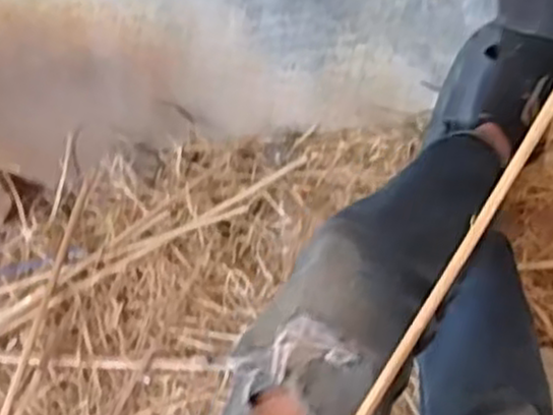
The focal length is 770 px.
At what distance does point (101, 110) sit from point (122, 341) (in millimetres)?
312

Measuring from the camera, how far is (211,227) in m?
1.095

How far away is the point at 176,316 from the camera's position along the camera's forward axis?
3.370 feet

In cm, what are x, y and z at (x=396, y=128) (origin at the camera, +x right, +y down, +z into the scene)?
(17.6, -11.5, 112.8)

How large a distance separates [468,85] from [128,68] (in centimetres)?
44.5

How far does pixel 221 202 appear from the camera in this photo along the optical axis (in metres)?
1.105

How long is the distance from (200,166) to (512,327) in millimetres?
503

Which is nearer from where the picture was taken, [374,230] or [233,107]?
[374,230]

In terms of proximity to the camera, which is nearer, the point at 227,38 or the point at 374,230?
the point at 374,230

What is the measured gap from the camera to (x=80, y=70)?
3.341 feet

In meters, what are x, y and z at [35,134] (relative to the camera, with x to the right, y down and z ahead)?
(-0.336, -0.101, 1.104)

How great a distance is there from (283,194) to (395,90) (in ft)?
0.715

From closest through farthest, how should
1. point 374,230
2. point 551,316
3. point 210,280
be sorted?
1. point 374,230
2. point 551,316
3. point 210,280

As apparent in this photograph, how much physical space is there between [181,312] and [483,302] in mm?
409

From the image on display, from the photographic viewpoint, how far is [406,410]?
904mm

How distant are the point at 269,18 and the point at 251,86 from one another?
11.3cm

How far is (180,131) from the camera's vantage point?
1134mm

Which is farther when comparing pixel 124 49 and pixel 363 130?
pixel 363 130

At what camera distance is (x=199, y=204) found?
1098 mm

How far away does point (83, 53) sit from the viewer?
0.997 m

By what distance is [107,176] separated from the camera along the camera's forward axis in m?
1.105

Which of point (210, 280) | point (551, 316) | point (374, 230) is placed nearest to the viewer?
point (374, 230)

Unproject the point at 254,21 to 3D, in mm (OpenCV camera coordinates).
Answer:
(-26, -229, 971)
